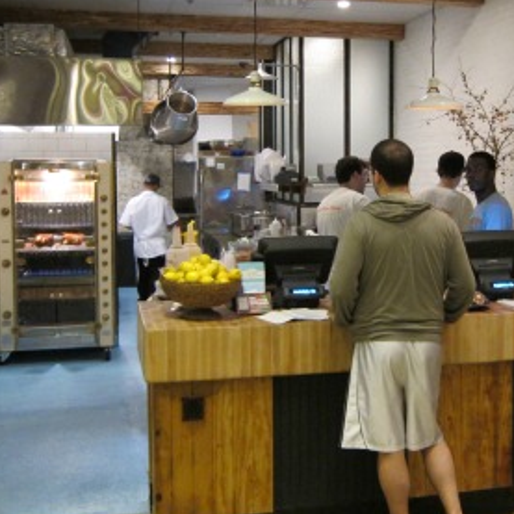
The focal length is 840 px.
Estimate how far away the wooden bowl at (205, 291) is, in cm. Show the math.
Edge pixels: (161, 287), (240, 289)
Physical size ≈ 35.5 cm
Size in pixels = √((240 - 161)² + (289 - 287)²) = 79 px
Distance = focal length · physical size / size in pixels = 840 · 35.5 / 79 = 377.5 cm
